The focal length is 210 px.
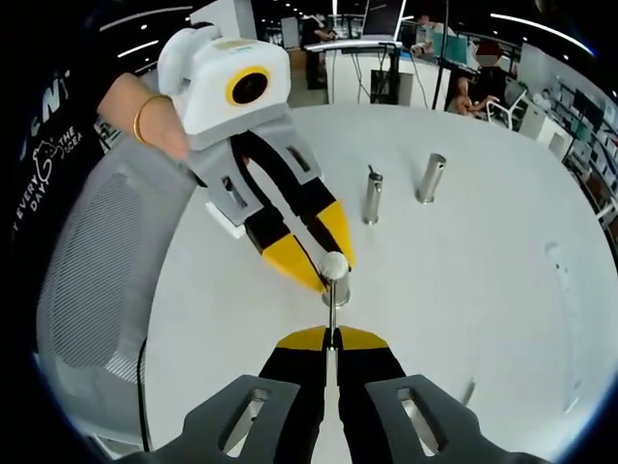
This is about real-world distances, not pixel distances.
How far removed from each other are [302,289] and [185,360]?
0.151 metres

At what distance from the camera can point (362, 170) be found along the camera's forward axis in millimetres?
282

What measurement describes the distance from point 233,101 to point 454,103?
2.366 meters

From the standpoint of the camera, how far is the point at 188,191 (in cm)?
30.0

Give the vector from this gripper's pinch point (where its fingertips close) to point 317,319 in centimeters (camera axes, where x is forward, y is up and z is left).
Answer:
(4.7, -1.2, 0.8)

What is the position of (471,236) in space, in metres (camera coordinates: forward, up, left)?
(0.205, 0.000, -0.185)

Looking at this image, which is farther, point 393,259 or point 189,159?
point 393,259

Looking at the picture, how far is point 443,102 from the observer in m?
1.445

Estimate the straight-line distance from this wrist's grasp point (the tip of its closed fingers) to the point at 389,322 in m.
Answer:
0.070

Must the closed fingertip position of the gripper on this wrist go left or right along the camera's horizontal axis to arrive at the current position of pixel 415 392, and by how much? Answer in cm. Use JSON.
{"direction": "right", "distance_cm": 2.6}

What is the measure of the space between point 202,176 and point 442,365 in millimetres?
243

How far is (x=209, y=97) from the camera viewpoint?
7.6cm

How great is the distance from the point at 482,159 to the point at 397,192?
0.818 feet

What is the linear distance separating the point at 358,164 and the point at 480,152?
11.43 inches

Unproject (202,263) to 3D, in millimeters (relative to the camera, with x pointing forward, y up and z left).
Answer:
(215, -32, 143)

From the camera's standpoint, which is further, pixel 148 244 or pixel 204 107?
pixel 148 244

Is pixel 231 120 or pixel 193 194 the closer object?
pixel 231 120

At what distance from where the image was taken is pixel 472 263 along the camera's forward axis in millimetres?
185

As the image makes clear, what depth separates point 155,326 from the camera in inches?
6.64

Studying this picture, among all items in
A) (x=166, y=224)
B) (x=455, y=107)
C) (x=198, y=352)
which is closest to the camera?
(x=198, y=352)

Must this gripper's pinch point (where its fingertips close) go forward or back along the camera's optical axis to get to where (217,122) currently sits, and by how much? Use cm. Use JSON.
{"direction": "back", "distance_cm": 2.8}

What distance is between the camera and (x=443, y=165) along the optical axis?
189mm

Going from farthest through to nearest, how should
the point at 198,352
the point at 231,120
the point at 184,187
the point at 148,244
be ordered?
the point at 184,187 > the point at 148,244 > the point at 198,352 > the point at 231,120

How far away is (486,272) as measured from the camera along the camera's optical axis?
0.581 feet

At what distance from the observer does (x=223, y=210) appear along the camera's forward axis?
0.115m

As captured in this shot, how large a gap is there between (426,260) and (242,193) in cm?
18.3

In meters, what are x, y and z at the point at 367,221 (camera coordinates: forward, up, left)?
(0.225, 0.016, -0.051)
